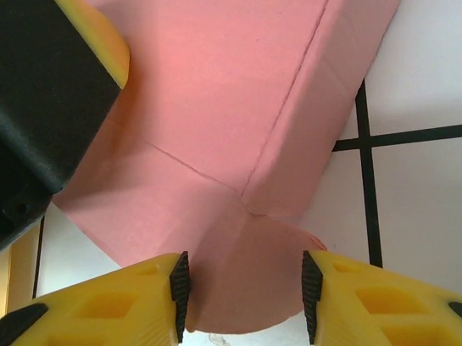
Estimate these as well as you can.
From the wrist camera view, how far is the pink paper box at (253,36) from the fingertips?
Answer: The straight-line distance between the gripper tips and the pink paper box at (253,36) is 6.7 cm.
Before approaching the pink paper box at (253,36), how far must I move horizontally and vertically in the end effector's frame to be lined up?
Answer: The sideways and vertical offset from the gripper's axis to the pink paper box at (253,36) is 0.2 cm right and 5.7 cm up.
